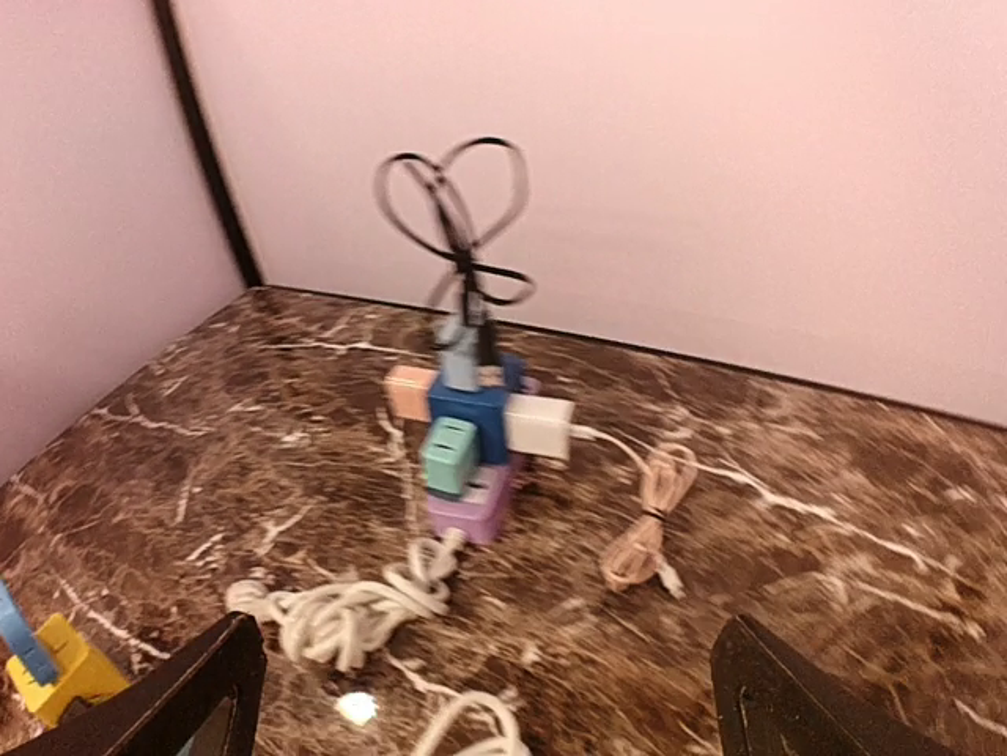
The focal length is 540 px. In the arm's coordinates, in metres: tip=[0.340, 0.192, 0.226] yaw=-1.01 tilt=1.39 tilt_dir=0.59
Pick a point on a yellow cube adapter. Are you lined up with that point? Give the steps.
Yellow cube adapter: pixel (88, 678)
Where the gripper would land, going straight down: below the picture
Error right in the picture ≈ -0.277 m
Error up in the picture ≈ 0.035 m
Picture right, in the arm's axes = (cos(yaw), sin(yaw)) = (cos(-1.01), sin(-1.01)) = (0.532, -0.847)
Picture up, in the arm's axes = (-sin(yaw), cos(yaw)) = (0.847, 0.532)
Move = error right × picture right + error up × picture up = -0.277 × (0.532, -0.847) + 0.035 × (0.847, 0.532) = (-0.118, 0.253) m
New position = tip + move = (0.340, 0.192) + (-0.118, 0.253) = (0.222, 0.445) m
Length of the move = √((-0.118)² + 0.253²) = 0.279 m
Lined up (within 0.02 m)? 0.279 ≥ 0.02, so no
